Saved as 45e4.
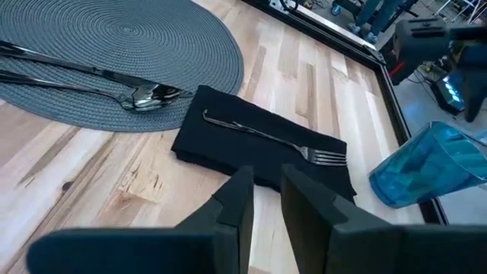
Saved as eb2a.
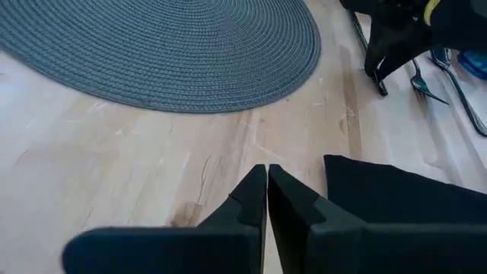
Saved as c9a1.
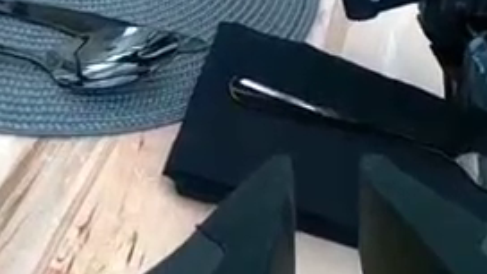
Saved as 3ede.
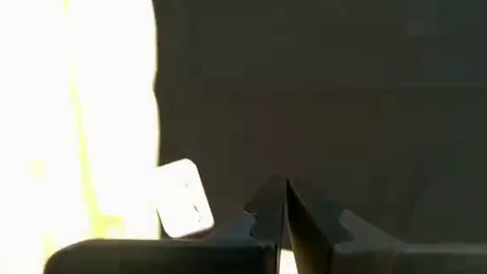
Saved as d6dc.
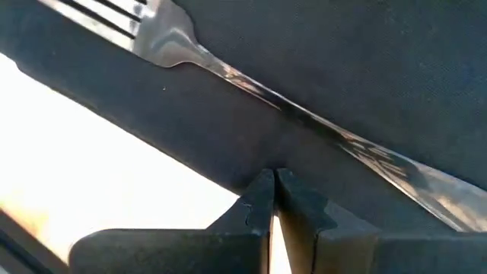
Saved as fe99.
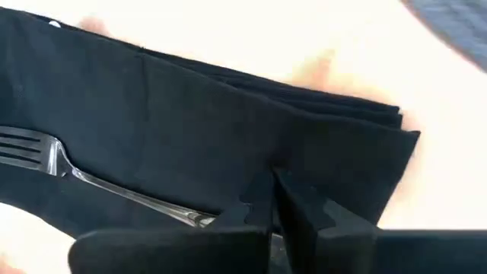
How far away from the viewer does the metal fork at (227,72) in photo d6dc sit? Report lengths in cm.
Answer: In camera coordinates, the metal fork at (227,72) in photo d6dc has a depth of 10.4 cm.
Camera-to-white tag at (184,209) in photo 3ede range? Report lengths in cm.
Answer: The white tag at (184,209) in photo 3ede lies at roughly 21.5 cm from the camera.
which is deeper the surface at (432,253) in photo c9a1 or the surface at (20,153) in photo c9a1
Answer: Between the surface at (432,253) in photo c9a1 and the surface at (20,153) in photo c9a1, the greater distance from the camera belongs to the surface at (20,153) in photo c9a1.
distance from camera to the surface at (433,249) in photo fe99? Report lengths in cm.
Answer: The distance between the lens and the surface at (433,249) in photo fe99 is 3.5 cm.
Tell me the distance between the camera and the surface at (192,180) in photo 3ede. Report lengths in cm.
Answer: The camera is separated from the surface at (192,180) in photo 3ede by 21.0 cm.
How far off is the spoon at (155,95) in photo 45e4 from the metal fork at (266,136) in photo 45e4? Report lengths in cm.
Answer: The straight-line distance between the metal fork at (266,136) in photo 45e4 and the spoon at (155,95) in photo 45e4 is 14.7 cm.
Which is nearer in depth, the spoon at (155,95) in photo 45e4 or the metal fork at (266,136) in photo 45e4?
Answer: Comparing the spoon at (155,95) in photo 45e4 and the metal fork at (266,136) in photo 45e4, the smaller distance from the camera belongs to the spoon.
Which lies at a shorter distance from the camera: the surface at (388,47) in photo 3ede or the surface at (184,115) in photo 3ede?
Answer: Out of the surface at (388,47) in photo 3ede and the surface at (184,115) in photo 3ede, closest to the camera is the surface at (388,47) in photo 3ede.
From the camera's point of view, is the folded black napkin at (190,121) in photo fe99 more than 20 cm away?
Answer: No.
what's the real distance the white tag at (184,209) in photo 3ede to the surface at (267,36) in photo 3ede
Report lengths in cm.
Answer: The real-world distance between the white tag at (184,209) in photo 3ede and the surface at (267,36) in photo 3ede is approximately 13.9 cm.
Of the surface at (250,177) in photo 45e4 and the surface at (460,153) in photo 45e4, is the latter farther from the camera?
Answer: Yes.
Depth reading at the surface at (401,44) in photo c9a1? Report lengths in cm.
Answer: Along the camera's viewing axis, the surface at (401,44) in photo c9a1 is 40.3 cm out.
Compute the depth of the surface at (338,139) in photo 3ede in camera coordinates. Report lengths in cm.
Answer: The z-distance from the camera to the surface at (338,139) in photo 3ede is 17.7 cm.
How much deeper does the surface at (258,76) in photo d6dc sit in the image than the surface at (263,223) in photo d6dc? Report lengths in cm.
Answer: Seen from the camera, the surface at (258,76) in photo d6dc lies further off than the surface at (263,223) in photo d6dc by about 4.2 cm.
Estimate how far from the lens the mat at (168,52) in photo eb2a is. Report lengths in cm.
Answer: From the lens, the mat at (168,52) in photo eb2a is about 22.3 cm away.
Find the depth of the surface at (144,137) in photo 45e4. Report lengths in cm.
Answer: The depth of the surface at (144,137) in photo 45e4 is 26.9 cm.
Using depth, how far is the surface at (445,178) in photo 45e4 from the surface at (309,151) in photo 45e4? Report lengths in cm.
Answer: From the surface at (445,178) in photo 45e4 to the surface at (309,151) in photo 45e4 it is 16.1 cm.
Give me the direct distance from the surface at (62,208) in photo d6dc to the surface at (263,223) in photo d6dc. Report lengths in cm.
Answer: The distance of the surface at (62,208) in photo d6dc from the surface at (263,223) in photo d6dc is about 13.3 cm.
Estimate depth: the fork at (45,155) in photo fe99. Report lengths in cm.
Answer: Measured from the camera, the fork at (45,155) in photo fe99 is 13.8 cm away.
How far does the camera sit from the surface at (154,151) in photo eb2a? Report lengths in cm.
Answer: The distance between the lens and the surface at (154,151) in photo eb2a is 16.6 cm.
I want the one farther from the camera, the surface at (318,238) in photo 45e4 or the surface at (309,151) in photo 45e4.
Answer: Comparing the surface at (309,151) in photo 45e4 and the surface at (318,238) in photo 45e4, the more distant object is the surface at (309,151) in photo 45e4.
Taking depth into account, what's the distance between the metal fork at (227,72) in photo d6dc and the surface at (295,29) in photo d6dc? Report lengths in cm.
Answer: A string stretched from the metal fork at (227,72) in photo d6dc to the surface at (295,29) in photo d6dc would measure 3.2 cm.
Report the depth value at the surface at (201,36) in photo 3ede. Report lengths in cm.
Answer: The surface at (201,36) in photo 3ede appears at a camera distance of 19.6 cm.
